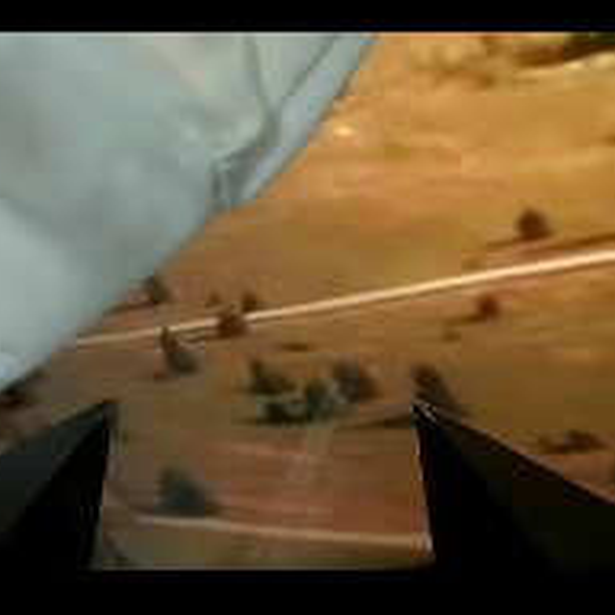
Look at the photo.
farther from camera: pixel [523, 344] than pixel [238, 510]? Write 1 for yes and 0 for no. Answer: 0
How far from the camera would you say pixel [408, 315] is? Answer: 196 millimetres.
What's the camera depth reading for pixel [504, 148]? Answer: 174 millimetres.
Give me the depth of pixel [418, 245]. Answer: 188 millimetres.
